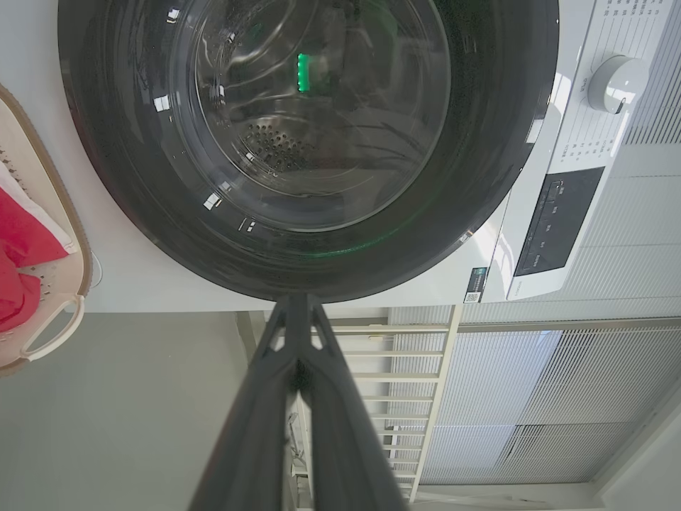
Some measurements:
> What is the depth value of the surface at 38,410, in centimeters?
49.6 centimeters
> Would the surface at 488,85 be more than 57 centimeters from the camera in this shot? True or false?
false
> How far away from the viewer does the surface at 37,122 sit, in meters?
0.387 meters
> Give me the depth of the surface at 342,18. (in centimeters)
36.9 centimeters
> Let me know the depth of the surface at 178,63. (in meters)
0.371 meters
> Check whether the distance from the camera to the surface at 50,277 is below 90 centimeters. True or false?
true
